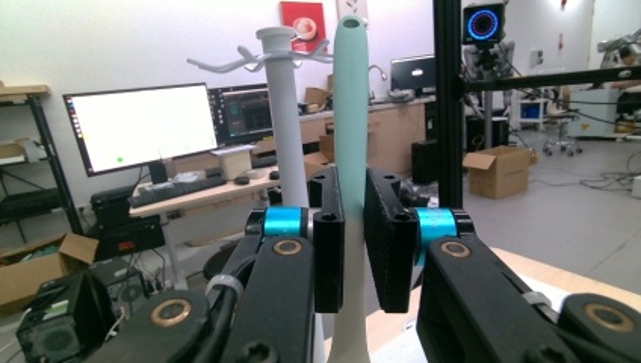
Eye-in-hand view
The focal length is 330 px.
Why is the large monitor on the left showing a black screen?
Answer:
It isn't; its screen is mostly white.
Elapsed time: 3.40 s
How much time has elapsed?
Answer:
The elapsed time is 3.40 s.
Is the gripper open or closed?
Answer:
Mostly closed, around the handle
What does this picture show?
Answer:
A black robot gripper with blue accents is around an upright mint-green handle in front of a white stand with hooks, in a room with computer monitors, desks and cardboard boxes.
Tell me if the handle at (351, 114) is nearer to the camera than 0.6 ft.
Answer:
Yes.
